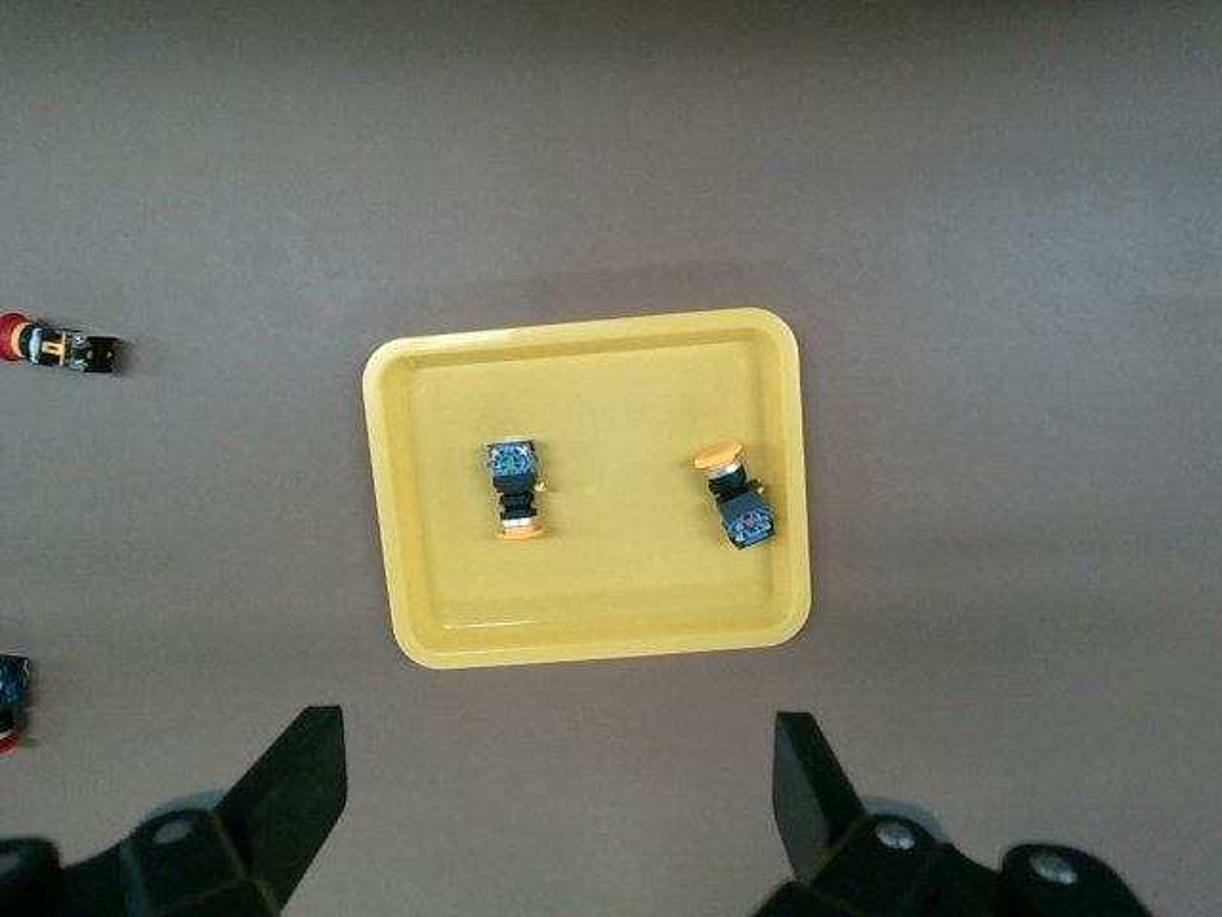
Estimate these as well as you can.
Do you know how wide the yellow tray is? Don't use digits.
thirty-three centimetres

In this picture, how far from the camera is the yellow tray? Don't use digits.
sixty-one centimetres

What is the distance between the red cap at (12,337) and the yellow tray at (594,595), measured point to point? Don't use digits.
fifty centimetres

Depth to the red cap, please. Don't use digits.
fifty-seven centimetres

